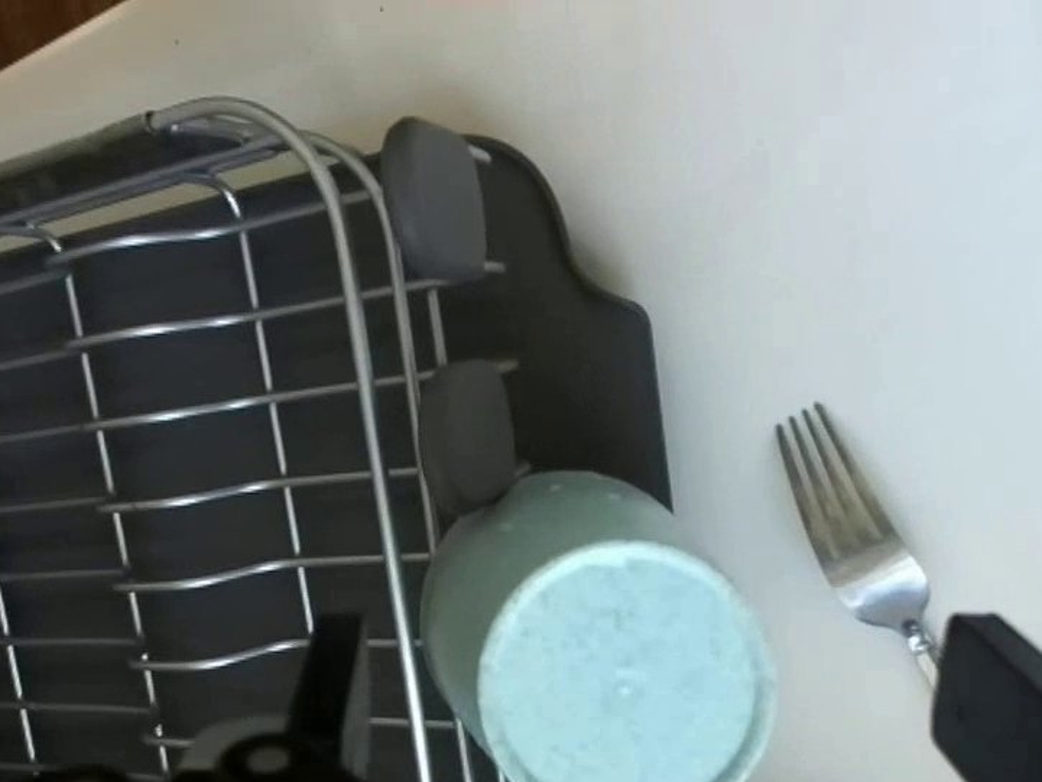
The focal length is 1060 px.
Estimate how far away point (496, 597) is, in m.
0.21
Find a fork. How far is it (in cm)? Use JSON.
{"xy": [876, 576], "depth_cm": 34.6}
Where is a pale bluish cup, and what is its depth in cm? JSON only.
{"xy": [594, 645], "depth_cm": 19.7}
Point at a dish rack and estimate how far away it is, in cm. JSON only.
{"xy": [169, 305], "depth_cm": 40.6}
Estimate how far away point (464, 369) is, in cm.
27.6
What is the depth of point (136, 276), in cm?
40.7
